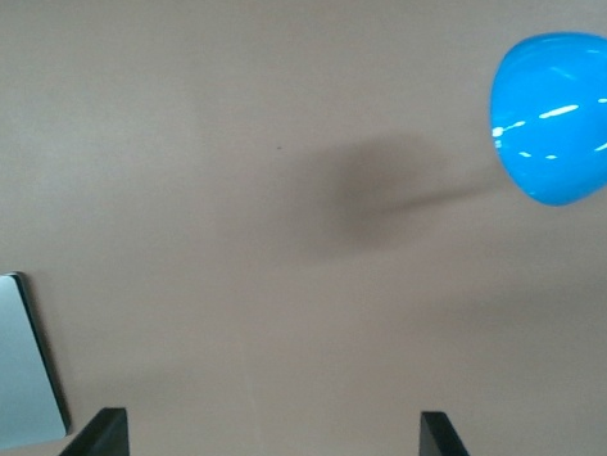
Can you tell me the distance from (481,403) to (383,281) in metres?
0.196

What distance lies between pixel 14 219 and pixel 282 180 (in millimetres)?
316

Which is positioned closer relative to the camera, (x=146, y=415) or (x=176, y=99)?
(x=176, y=99)

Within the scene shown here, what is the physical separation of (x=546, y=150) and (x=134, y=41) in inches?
17.42

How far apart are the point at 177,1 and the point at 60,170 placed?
23.0 cm

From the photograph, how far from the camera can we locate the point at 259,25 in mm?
546

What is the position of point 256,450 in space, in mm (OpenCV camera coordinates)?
(-59, 275, 606)

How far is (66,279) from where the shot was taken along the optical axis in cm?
58.6

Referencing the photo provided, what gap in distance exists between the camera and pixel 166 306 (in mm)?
587

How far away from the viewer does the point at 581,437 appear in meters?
0.596

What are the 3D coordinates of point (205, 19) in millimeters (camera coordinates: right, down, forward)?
(-106, -227, 547)

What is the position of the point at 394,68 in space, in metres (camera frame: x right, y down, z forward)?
(0.100, -0.175, 0.549)

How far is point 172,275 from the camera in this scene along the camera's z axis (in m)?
0.583

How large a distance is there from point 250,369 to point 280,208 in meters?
0.197

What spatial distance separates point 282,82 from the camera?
1.815 feet

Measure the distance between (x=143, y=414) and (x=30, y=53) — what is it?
17.24 inches

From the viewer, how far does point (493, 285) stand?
57.5cm

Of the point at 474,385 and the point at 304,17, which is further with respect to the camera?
the point at 474,385

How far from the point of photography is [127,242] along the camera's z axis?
1.901 feet

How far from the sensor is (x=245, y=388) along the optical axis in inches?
23.52
